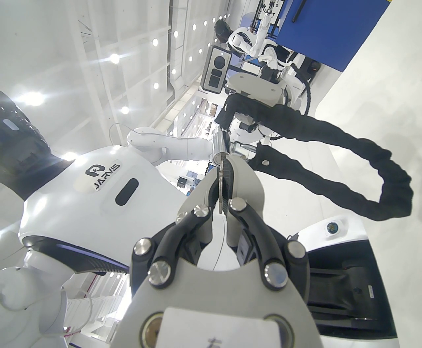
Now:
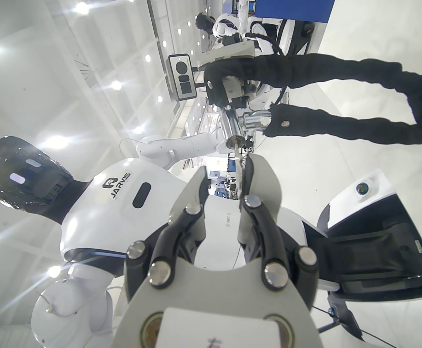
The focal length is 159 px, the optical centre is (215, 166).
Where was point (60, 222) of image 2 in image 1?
[24, 199]
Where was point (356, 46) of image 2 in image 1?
[364, 103]
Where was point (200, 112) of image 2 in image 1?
[193, 111]
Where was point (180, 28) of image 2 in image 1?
[195, 24]
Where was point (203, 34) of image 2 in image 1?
[215, 37]
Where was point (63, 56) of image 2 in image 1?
[68, 12]
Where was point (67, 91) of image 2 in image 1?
[61, 49]
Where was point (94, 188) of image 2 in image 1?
[75, 171]
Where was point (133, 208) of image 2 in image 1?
[115, 204]
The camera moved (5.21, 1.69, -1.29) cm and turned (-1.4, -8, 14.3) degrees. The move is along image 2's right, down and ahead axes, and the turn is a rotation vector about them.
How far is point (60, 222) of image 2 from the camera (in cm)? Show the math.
Match in image 1: (24, 199)
Lens distortion: too large to triangulate
Estimated depth ≈ 39.9 cm
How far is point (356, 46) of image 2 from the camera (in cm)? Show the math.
Match in image 1: (364, 103)
Lens distortion: too large to triangulate
Estimated depth ≈ 36.1 cm
